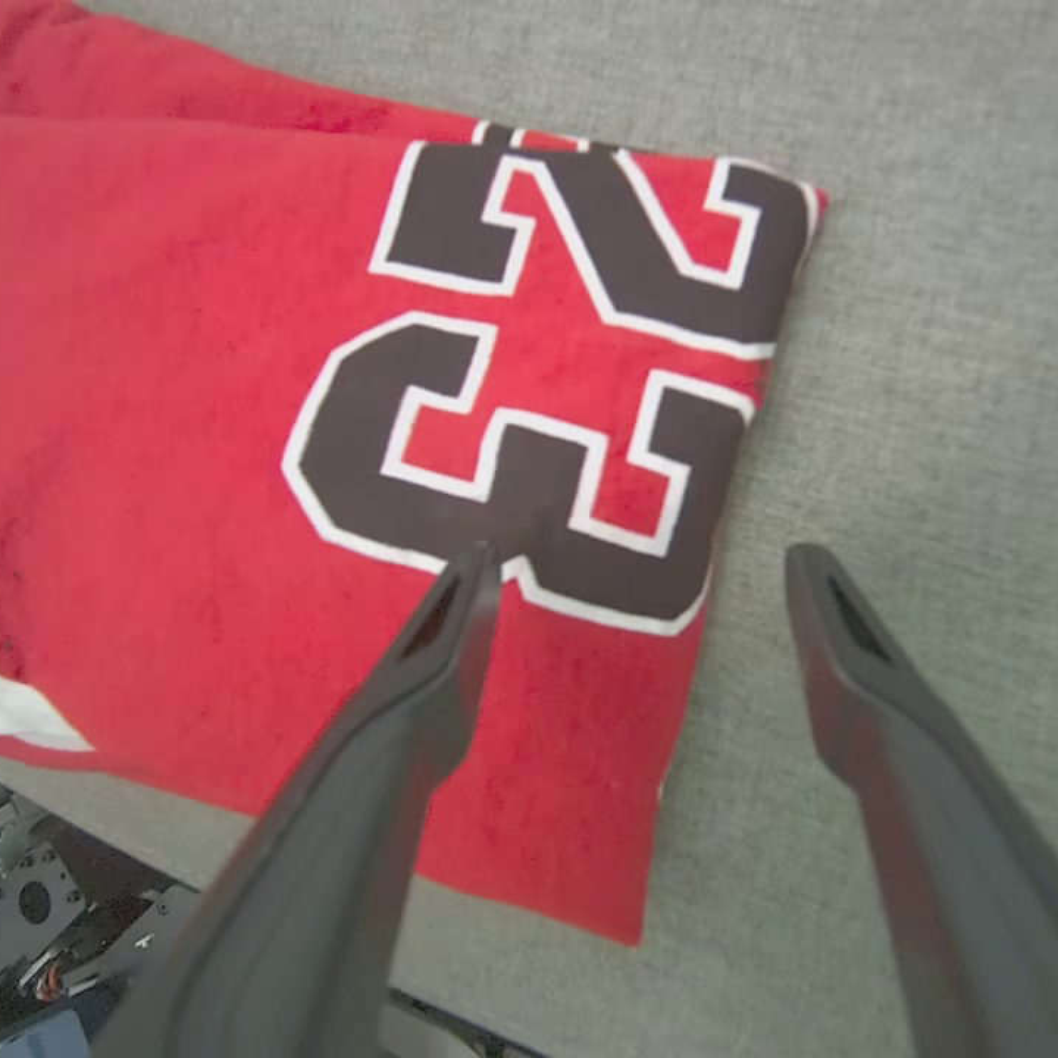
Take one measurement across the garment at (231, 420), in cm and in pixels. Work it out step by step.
Actual size: about 15.9 cm
Edges: (140, 782), (316, 85)
Size in pixels = sqrt((316 - 140)^2 + (782 - 85)^2) = 719 px
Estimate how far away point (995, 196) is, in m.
0.14
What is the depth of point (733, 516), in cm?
14.3
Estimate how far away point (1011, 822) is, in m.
0.07
